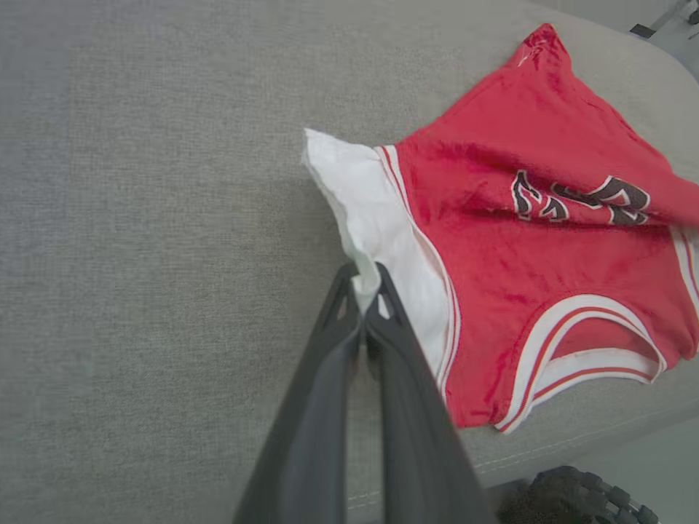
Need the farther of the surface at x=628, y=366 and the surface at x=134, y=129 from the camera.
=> surface at x=628, y=366
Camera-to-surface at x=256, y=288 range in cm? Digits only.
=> 20
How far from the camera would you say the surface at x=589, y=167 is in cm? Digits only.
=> 26
